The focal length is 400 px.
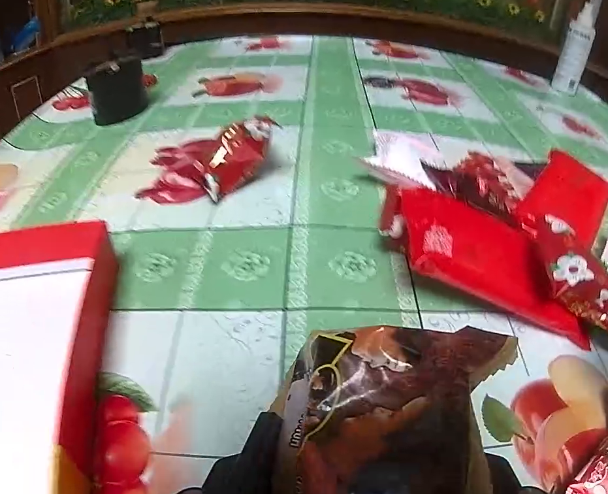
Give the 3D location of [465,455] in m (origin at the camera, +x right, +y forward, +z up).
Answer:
(0.033, 0.071, -0.043)

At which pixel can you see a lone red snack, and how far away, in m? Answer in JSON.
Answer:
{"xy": [230, 157], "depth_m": 0.235}

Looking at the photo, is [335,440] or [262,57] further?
[262,57]

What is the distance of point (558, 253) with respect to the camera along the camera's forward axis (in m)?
0.157

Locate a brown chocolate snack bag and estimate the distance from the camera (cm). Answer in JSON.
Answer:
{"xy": [400, 464], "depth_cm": 7.3}

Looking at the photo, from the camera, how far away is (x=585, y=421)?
12.9 centimetres

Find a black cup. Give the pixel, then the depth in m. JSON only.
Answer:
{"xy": [119, 88], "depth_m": 0.326}

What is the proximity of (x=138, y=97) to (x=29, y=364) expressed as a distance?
0.926ft

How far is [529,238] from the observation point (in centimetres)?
18.3

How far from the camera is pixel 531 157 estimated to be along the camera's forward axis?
31.3 cm

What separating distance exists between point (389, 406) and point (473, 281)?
3.69 inches

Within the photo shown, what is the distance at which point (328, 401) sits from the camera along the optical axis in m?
0.092

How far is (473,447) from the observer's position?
0.238ft

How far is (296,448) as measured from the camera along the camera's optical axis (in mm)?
88

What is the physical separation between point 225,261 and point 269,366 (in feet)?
0.216

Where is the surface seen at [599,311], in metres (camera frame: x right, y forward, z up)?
(0.135, 0.147, -0.025)

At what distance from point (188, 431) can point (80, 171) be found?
23.5 centimetres

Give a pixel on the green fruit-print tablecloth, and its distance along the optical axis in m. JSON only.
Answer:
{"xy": [315, 215], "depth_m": 0.227}

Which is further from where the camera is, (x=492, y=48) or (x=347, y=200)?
(x=492, y=48)

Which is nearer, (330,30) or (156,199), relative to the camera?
(156,199)

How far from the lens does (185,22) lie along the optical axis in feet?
3.549

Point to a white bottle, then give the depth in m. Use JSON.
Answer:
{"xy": [573, 52], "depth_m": 0.490}
